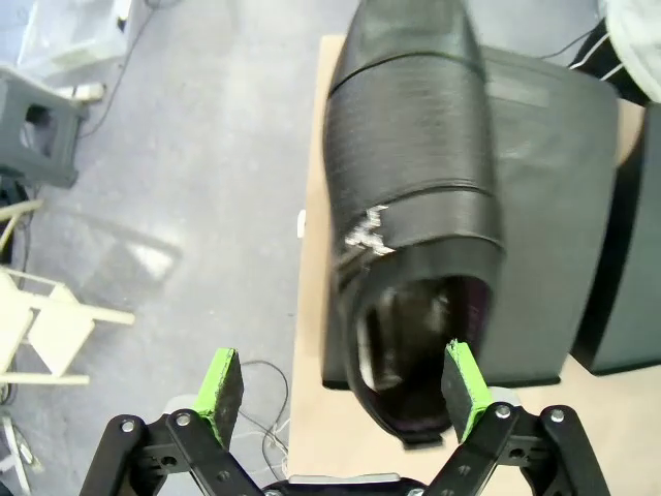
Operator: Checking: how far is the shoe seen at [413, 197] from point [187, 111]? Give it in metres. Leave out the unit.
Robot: 1.283
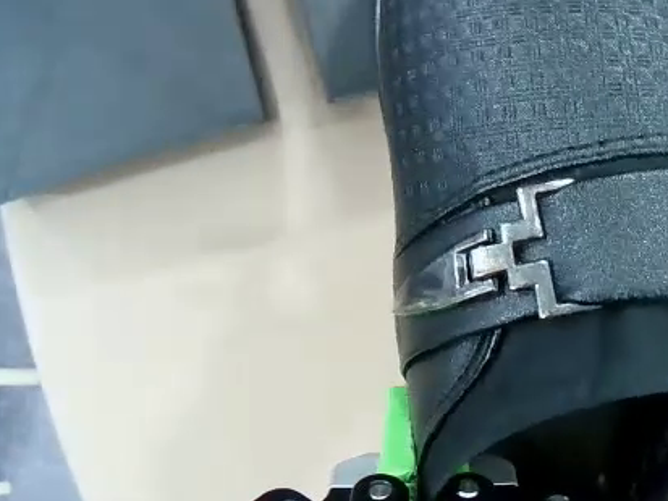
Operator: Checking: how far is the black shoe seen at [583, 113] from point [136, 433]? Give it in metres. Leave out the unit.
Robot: 0.415
